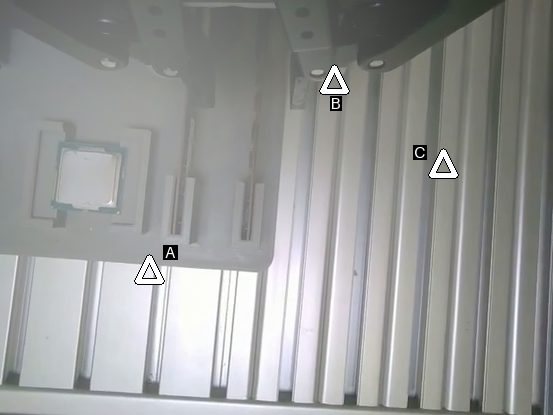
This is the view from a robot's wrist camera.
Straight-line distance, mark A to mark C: 0.19 m.
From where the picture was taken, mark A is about 0.20 m away.
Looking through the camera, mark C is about 0.21 m away.
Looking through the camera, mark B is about 0.21 m away.
